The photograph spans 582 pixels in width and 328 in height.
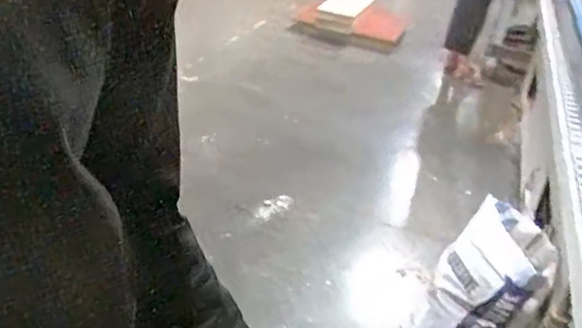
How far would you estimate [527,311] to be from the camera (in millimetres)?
1589

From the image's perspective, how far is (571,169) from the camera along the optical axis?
1.43 meters

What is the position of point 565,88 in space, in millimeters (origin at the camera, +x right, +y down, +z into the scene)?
(885, -240, 1920)

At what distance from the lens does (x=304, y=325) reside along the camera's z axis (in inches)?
82.60

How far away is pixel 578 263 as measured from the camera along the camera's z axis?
113.4 centimetres

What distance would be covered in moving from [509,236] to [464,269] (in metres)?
0.16

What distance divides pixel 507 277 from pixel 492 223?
218mm

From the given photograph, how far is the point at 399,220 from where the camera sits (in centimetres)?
291.4

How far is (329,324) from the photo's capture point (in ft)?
6.80

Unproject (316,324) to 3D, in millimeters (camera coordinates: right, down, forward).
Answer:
(94, 560, 2071)

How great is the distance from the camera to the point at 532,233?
176.6 cm

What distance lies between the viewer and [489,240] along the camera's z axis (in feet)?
5.83

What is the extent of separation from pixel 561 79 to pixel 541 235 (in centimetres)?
59.0

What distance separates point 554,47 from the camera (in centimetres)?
239.6

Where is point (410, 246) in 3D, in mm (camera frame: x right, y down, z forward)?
(529, 360, 2606)
